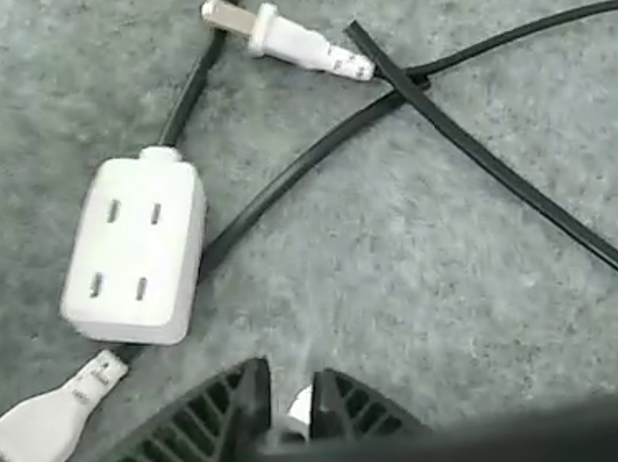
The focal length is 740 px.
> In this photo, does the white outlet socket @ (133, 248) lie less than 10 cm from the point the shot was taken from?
Nope
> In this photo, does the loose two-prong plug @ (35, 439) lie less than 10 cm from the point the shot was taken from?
Nope
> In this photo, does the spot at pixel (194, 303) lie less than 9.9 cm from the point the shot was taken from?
Nope
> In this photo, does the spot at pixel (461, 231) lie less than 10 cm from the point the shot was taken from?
Nope
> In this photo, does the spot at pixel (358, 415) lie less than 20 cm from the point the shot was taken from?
Yep
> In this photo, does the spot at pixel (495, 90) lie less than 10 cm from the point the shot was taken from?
Nope
